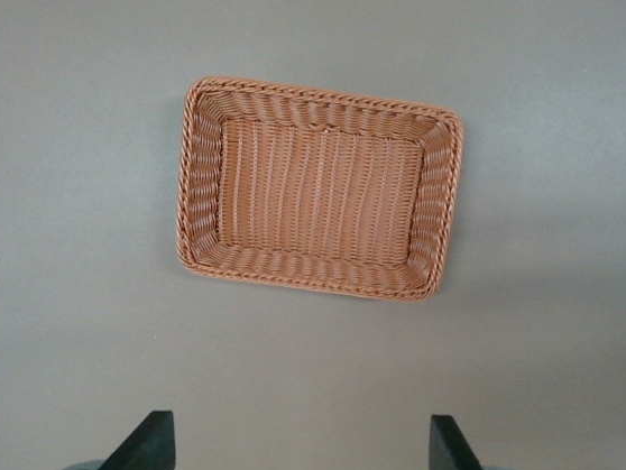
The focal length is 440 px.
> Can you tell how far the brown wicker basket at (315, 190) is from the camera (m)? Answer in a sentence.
The camera is separated from the brown wicker basket at (315, 190) by 0.599m.
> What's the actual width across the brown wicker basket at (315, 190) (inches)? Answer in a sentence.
The brown wicker basket at (315, 190) has a width of 9.6in.
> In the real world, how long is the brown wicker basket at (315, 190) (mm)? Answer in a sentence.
From one end to the other, the brown wicker basket at (315, 190) is roughly 344mm.
